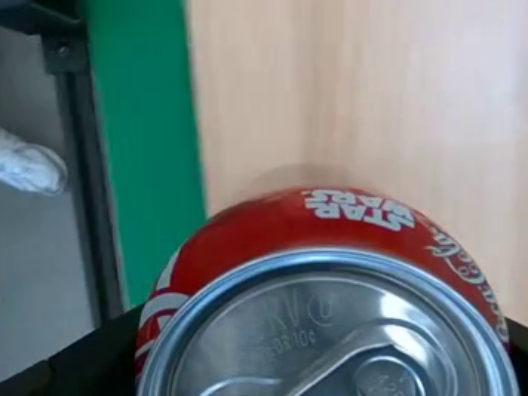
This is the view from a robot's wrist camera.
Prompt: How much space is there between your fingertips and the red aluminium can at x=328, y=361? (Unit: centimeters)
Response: 4.1

